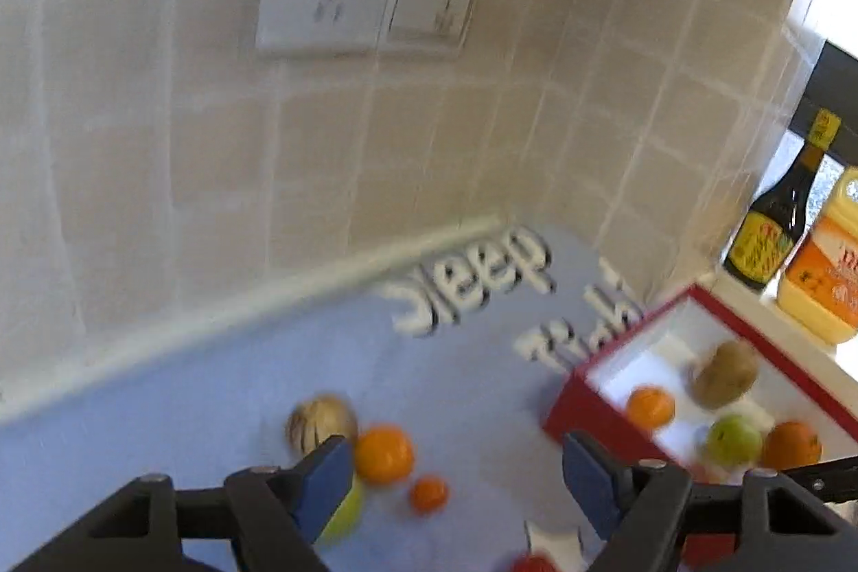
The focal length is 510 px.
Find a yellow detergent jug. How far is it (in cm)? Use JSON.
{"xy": [845, 259], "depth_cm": 51.9}
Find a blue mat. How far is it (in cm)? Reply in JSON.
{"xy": [181, 424], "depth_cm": 29.0}
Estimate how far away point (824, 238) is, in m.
0.533
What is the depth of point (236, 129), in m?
0.277
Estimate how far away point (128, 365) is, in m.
0.301
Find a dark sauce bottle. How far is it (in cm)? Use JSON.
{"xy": [780, 224], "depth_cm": 56.4}
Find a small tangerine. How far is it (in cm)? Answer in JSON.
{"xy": [428, 494], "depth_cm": 29.7}
